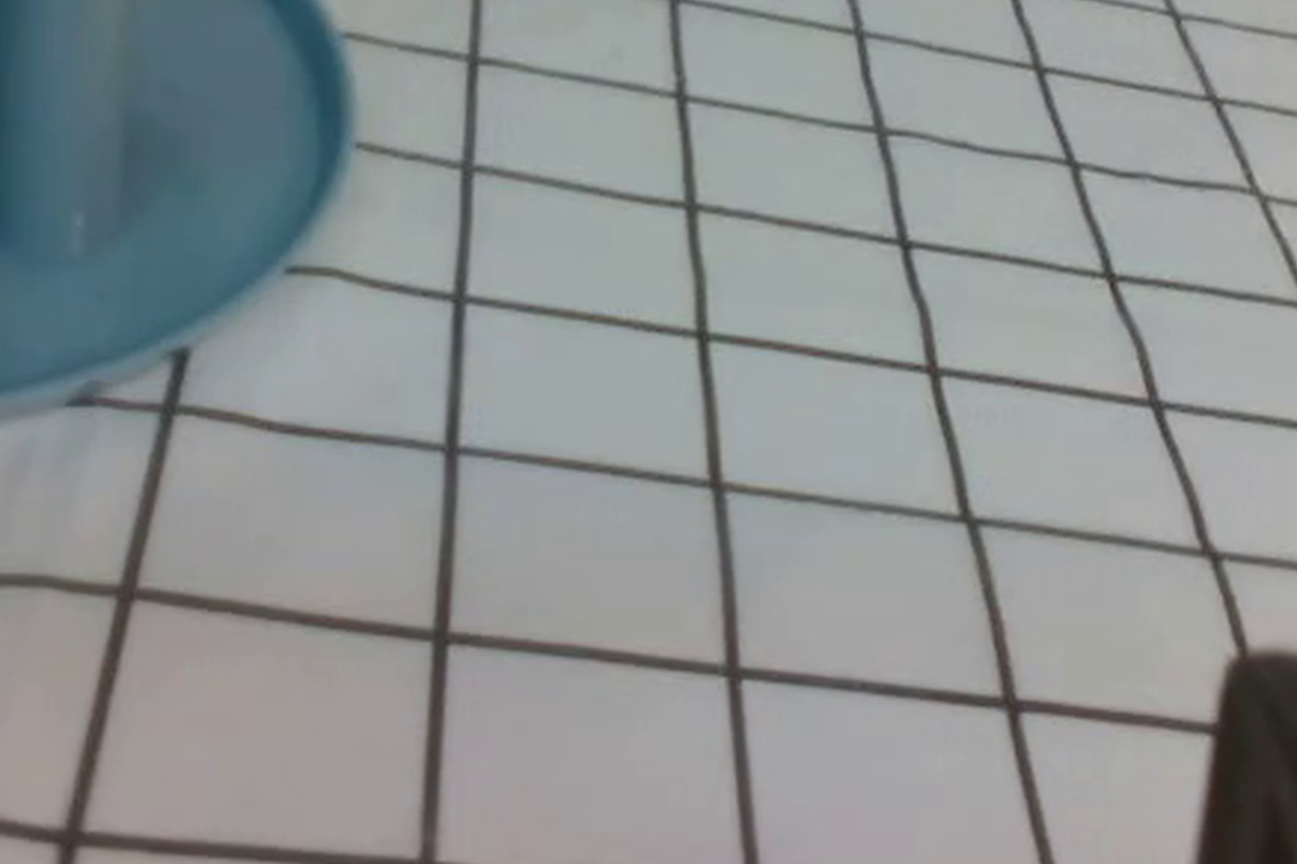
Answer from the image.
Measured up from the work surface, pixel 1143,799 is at 0 mm.
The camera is 233 mm above the work surface.
